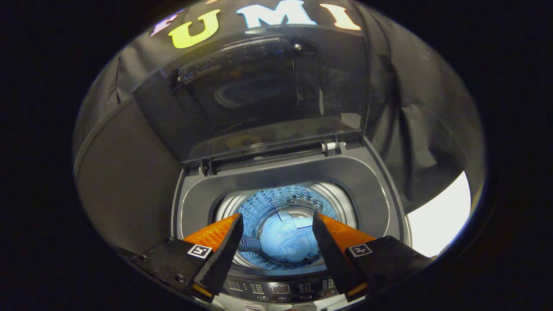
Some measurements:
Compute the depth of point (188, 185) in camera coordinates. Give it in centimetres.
22.3

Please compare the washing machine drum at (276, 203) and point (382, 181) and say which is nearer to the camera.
point (382, 181)

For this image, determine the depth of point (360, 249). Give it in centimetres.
6.1

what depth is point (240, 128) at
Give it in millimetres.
210

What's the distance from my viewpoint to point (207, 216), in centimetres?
23.8

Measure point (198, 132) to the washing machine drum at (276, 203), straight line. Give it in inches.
7.9

